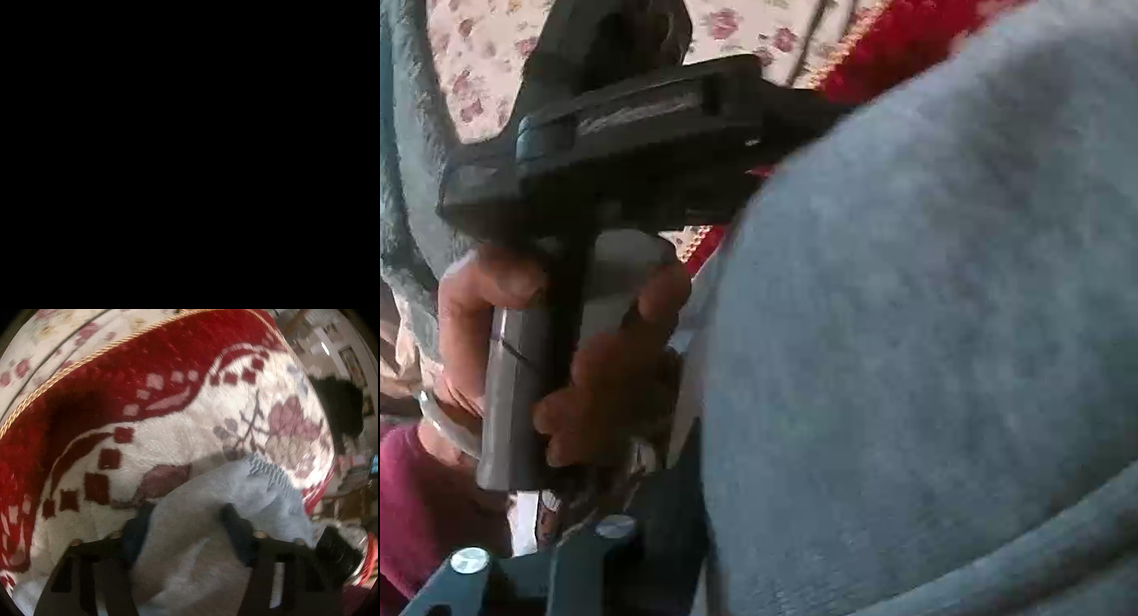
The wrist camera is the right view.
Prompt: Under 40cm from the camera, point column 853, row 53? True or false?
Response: true

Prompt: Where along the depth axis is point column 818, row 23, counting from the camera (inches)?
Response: 12.8in

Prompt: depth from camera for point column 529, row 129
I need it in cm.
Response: 12.2cm

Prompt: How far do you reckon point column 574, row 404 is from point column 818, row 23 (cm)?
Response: 31.0cm

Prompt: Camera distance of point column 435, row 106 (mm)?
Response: 494mm

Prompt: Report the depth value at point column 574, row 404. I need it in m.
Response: 0.162m

